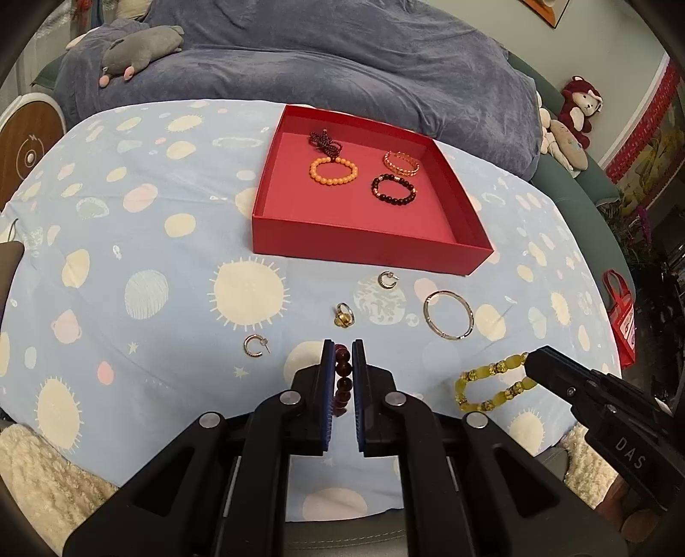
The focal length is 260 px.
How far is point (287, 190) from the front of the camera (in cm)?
28.2

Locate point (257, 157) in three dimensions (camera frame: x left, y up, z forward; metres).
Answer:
(0.111, 0.157, 0.306)

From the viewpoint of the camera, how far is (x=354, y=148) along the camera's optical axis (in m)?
0.37

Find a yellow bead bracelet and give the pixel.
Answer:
(492, 383)

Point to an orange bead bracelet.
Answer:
[332,169]

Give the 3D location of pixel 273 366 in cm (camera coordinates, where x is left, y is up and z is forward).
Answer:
(5.2, -6.6, 18.4)

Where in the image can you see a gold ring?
(343, 315)

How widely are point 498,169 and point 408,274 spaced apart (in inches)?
19.40

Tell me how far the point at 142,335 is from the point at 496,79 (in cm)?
162.7

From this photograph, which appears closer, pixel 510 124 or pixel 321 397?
pixel 321 397

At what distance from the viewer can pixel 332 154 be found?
1.115ft

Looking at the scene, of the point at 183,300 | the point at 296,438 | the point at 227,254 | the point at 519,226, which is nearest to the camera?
the point at 296,438

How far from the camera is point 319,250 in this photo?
0.23m

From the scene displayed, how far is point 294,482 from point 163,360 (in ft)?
0.43

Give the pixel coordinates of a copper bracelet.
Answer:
(401, 162)

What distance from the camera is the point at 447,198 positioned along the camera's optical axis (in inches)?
13.10

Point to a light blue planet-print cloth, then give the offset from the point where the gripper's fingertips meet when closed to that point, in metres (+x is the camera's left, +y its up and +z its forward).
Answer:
(149, 257), offset (0.179, 0.054, 0.066)

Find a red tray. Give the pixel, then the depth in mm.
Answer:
(368,247), 231 mm

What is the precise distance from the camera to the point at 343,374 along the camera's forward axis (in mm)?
117

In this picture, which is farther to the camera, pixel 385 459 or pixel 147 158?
pixel 147 158

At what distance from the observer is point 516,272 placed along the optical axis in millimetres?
323

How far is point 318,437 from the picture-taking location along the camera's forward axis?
66 mm

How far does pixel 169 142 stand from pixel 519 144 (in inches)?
52.87
